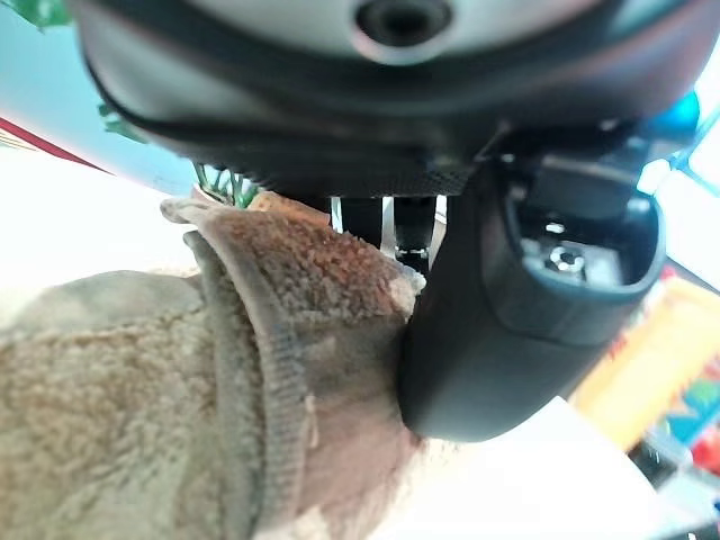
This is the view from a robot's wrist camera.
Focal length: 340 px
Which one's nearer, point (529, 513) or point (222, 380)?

Point (222, 380)

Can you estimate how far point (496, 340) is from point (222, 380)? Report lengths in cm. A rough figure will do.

6 centimetres

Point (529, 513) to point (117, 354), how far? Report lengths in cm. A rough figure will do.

20 centimetres

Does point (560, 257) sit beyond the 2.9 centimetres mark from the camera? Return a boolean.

True

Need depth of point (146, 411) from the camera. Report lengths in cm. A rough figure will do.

7 centimetres

